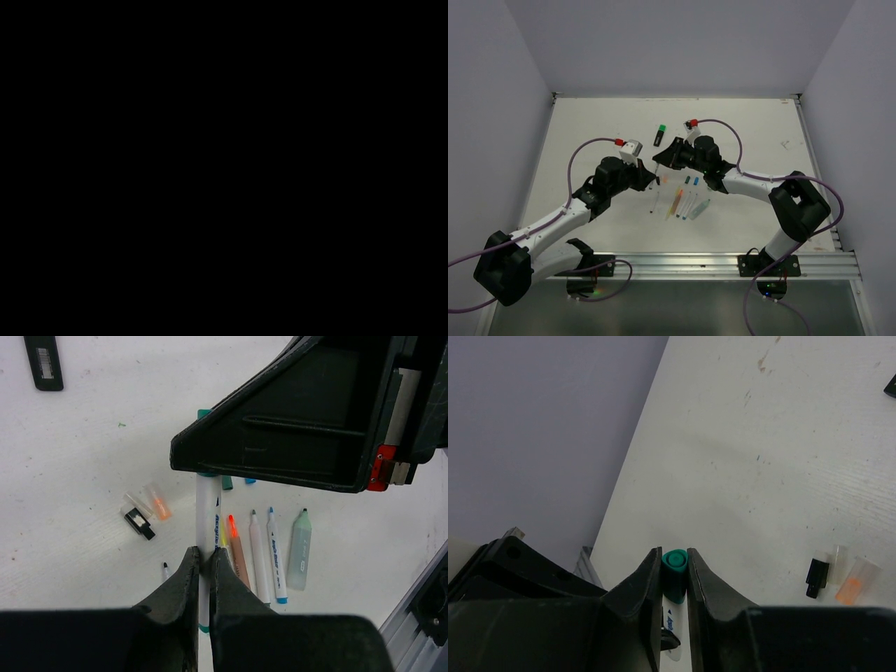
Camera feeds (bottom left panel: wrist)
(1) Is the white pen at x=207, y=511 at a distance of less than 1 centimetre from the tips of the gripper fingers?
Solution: no
